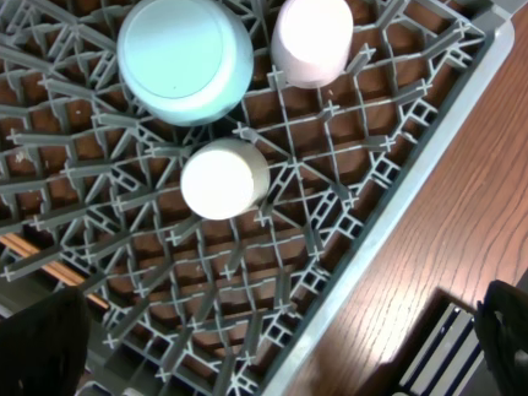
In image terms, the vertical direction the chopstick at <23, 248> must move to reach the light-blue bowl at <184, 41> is up.
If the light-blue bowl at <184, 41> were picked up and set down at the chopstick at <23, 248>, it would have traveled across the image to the left.
